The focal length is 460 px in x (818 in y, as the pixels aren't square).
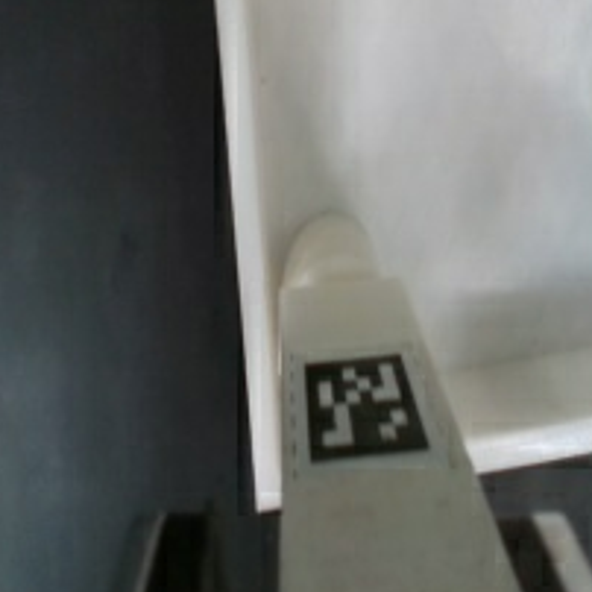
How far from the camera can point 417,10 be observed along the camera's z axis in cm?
13.1

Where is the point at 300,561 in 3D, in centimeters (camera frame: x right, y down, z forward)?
(0.1, 1.9, 6.0)

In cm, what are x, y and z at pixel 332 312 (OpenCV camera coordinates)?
(0.8, 0.2, 10.5)

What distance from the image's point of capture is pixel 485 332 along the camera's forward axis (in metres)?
0.153

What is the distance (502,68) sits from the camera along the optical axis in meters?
0.136

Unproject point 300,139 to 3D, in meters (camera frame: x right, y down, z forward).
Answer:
(0.001, -0.026, 0.137)

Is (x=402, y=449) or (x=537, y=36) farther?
(x=537, y=36)

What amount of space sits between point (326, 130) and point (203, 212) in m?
0.040

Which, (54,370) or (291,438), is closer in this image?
(291,438)

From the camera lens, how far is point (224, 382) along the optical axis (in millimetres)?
155

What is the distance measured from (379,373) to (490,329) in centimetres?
7.8

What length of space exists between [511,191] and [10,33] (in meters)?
0.148

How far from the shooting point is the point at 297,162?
0.455ft

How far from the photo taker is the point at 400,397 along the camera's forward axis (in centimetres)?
8.7

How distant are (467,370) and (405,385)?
76 millimetres

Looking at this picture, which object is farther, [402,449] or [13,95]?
[13,95]

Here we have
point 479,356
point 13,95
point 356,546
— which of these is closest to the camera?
point 356,546

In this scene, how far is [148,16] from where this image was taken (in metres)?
0.131

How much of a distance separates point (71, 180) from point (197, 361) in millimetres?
48

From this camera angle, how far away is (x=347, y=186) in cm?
14.1

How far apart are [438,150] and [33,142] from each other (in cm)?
11.9

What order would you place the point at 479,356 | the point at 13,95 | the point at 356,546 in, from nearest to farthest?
the point at 356,546 < the point at 13,95 < the point at 479,356

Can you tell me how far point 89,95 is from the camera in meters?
0.134
